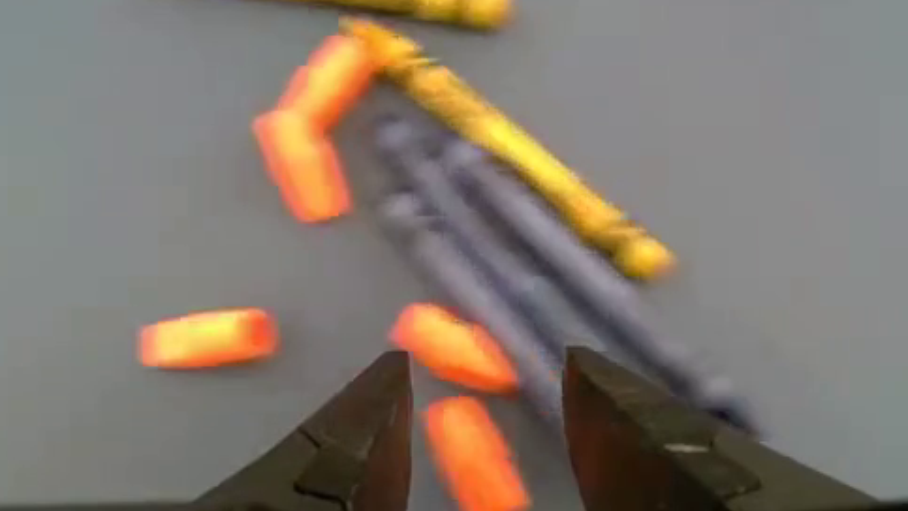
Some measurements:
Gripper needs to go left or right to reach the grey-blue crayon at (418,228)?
That's left.
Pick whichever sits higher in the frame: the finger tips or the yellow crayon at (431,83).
The yellow crayon at (431,83) is higher in the frame.
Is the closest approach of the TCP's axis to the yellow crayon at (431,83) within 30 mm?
No.
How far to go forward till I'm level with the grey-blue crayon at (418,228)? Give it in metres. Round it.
Looks like 0.04 m.
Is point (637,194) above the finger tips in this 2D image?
Yes.
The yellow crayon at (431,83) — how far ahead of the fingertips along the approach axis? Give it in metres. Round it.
0.05 m or so.
